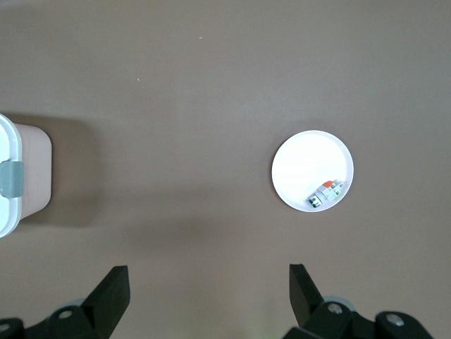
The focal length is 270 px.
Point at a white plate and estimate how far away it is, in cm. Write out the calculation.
Location: (304, 166)
Edges: (271, 171), (353, 171)
Apparent size = 353 - 271 = 82 px
True size ≈ 18.5 cm
Distance = focal length * true size / apparent size = 270 * 18.5 / 82 = 60.9 cm
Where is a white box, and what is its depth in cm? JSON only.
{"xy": [15, 176], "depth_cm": 48.2}
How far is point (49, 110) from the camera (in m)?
0.620
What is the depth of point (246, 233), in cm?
64.7
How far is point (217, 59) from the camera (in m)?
0.607
